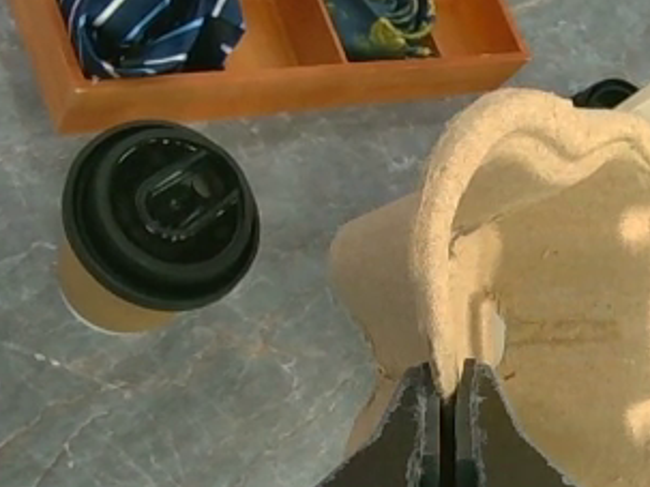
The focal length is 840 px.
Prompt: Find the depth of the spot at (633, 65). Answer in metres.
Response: about 0.790 metres

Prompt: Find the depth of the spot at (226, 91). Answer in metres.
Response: about 0.513 metres

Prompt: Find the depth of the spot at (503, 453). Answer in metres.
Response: about 0.097 metres

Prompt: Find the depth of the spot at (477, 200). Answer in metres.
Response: about 0.166 metres

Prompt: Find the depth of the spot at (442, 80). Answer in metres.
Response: about 0.615 metres

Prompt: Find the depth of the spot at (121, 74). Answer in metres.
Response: about 0.464 metres

